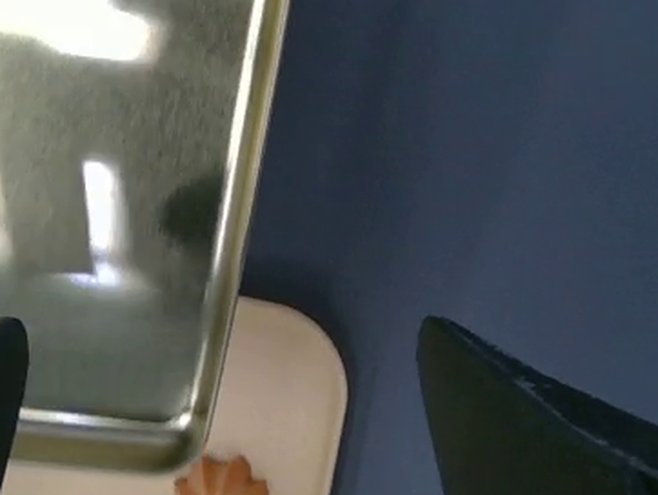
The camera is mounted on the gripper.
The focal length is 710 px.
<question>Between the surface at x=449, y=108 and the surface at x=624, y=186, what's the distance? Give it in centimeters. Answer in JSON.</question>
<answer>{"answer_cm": 7.1}</answer>
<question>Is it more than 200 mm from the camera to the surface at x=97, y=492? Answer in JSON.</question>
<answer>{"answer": true}</answer>
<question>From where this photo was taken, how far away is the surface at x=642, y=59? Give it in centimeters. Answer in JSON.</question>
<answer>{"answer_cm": 28.1}</answer>
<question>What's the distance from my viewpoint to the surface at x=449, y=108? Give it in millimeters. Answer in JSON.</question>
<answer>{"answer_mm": 289}</answer>
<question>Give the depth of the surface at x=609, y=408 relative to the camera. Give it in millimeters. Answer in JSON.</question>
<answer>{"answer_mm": 102}</answer>
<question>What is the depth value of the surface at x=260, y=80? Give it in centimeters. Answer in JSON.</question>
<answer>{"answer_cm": 19.0}</answer>
